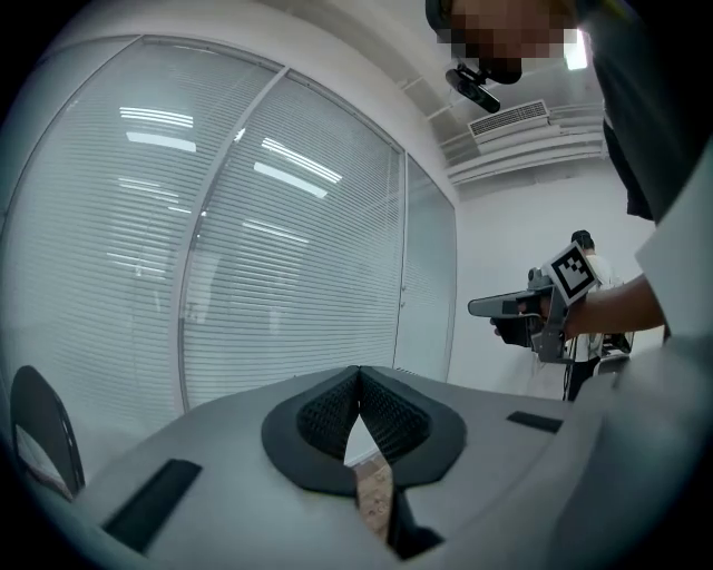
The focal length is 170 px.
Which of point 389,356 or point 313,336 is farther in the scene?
point 389,356

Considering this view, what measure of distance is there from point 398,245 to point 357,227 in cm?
35.6

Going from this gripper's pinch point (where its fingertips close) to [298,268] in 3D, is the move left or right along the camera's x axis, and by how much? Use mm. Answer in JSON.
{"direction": "left", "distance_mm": 256}

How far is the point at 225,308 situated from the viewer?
0.48 metres

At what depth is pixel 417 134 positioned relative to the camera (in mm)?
1435

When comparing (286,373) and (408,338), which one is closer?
(286,373)

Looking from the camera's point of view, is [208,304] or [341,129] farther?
[341,129]

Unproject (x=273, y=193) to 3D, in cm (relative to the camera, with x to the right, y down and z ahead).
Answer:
(-34.4, -36.8, 59.1)

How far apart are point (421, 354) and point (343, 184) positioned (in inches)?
52.57

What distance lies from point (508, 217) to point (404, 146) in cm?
160.9

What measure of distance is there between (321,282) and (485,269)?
6.565 ft

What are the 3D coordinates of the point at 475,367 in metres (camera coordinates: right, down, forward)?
(1.351, 0.979, 1.602)

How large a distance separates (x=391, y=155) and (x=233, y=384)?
1.68 metres

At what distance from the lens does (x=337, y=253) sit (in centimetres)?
78.5

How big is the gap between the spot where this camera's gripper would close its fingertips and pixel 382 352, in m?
0.94

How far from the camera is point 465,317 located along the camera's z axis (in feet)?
5.90

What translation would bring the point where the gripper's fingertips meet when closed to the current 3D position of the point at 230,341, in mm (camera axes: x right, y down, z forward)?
(-457, 148, 377)

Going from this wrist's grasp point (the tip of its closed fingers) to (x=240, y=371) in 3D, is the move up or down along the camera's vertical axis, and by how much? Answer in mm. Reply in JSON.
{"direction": "down", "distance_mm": 267}

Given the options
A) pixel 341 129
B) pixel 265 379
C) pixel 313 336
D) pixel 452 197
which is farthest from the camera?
pixel 452 197

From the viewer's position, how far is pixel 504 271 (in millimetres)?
1617

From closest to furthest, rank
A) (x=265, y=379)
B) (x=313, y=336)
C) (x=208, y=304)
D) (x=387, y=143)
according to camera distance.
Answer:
1. (x=208, y=304)
2. (x=265, y=379)
3. (x=313, y=336)
4. (x=387, y=143)

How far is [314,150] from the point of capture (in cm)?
70.4

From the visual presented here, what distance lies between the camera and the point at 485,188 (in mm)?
1889

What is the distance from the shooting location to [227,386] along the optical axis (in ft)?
1.51

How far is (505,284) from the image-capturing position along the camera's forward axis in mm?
1587

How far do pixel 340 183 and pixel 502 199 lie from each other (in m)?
2.31

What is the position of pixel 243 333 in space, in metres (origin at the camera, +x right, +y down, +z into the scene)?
(-0.411, 0.178, 0.520)
